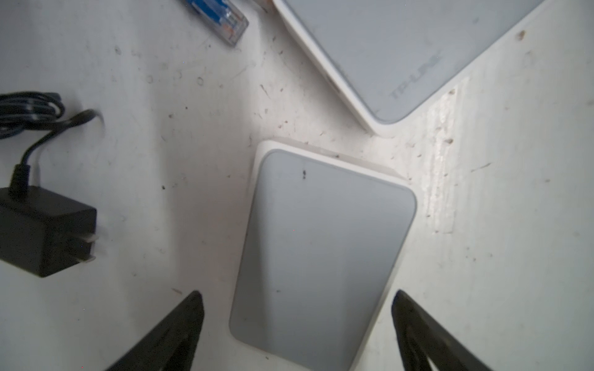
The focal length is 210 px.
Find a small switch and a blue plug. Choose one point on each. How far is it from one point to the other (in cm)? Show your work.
Small switch: pixel (321, 250), depth ≈ 9.1 cm
Blue plug: pixel (225, 19), depth ≈ 9.1 cm
Gap in the image plane ≈ 10.3 cm
Depth gap = 9.1 − 9.1 = 0.0 cm
Total distance = √(gap in the image plane² + depth gap²) = √(10.3² + 0.0²) = 10.3 cm
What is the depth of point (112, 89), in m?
0.115
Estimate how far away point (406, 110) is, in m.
0.073
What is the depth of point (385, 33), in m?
0.069
